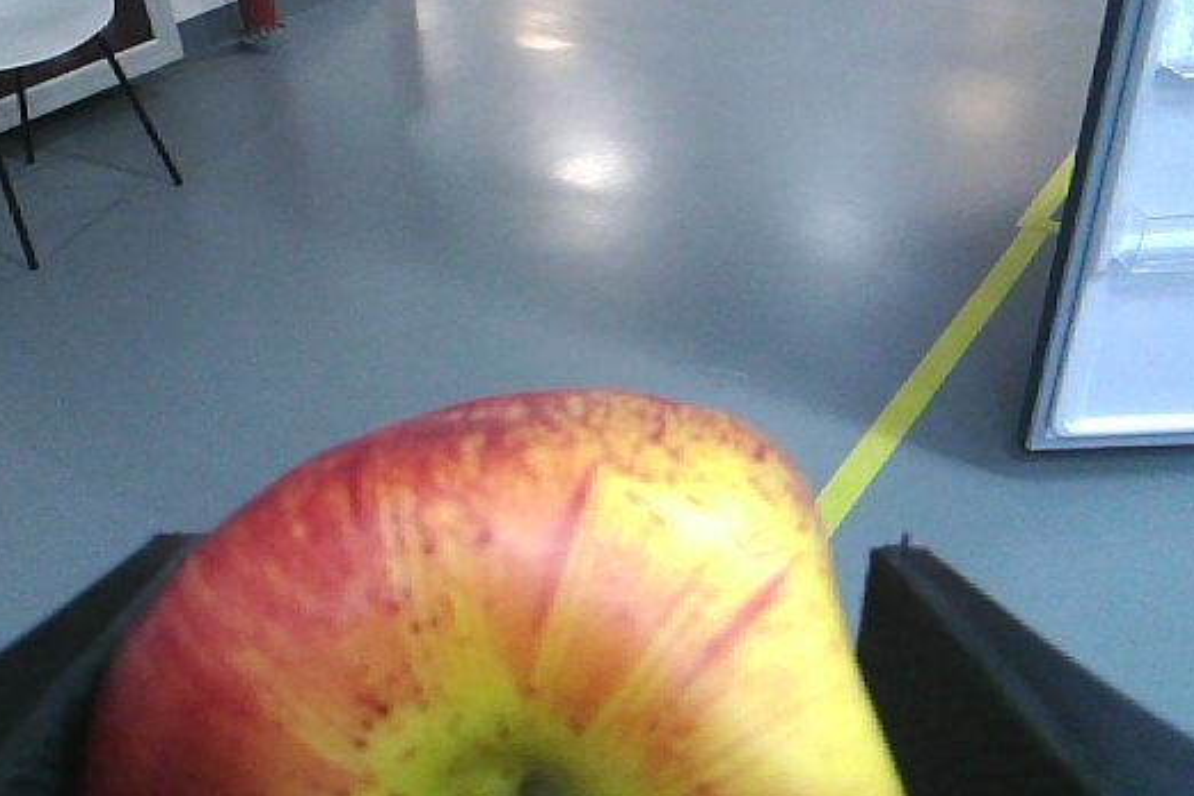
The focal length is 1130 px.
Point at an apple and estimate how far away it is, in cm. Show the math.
Pixel: (511, 662)
Endpoints: (115, 657), (854, 657)
Size in pixels = 854 - 115 = 739 px
Actual size ≈ 6.0 cm
Depth = focal length * actual size / size in pixels = 1130 * 6.0 / 739 = 9.2 cm
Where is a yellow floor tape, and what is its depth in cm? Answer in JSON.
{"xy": [897, 419], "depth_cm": 193.5}
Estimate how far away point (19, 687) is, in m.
0.086
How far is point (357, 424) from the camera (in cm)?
203.4
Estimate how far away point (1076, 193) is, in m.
1.541
